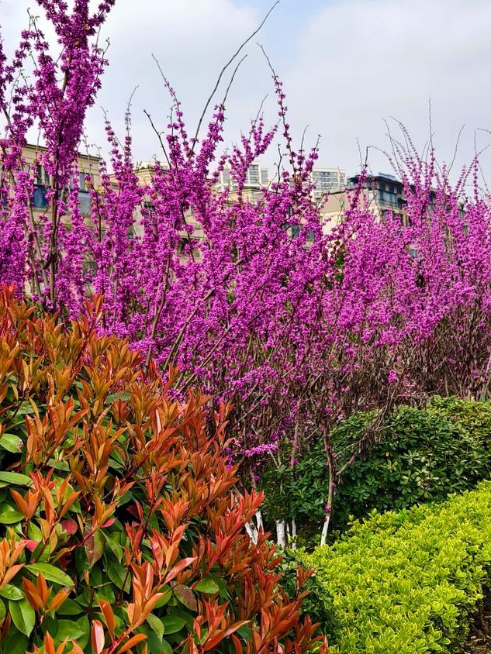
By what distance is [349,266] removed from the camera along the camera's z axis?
6.13m

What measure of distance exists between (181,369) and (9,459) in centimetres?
264

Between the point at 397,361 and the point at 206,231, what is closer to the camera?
the point at 206,231

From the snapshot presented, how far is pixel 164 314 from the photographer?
4555 mm

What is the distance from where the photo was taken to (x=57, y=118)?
131 inches

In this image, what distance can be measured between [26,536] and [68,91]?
2323 millimetres

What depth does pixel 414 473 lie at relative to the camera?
5176 mm

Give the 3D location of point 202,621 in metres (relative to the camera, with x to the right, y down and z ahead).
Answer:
(-0.09, 0.58, 1.52)

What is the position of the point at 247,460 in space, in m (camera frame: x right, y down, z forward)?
(0.02, 0.88, 5.09)

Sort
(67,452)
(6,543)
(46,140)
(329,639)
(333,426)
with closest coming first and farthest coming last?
(6,543) → (67,452) → (329,639) → (46,140) → (333,426)

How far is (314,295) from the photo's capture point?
5.04 meters

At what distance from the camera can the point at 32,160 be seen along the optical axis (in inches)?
150

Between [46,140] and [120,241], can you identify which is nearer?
[46,140]

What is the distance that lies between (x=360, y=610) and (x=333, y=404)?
244 centimetres

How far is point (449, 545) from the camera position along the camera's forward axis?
3872 mm

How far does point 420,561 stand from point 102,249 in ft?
8.13

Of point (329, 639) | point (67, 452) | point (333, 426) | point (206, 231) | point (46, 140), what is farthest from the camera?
point (333, 426)

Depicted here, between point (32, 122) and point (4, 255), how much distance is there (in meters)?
0.62

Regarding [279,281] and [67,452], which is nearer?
[67,452]

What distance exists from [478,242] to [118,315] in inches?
189

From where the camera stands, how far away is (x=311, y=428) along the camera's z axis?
5468 millimetres

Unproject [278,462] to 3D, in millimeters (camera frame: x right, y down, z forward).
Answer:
(227, 935, 5331)

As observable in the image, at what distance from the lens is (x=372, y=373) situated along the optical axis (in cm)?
618
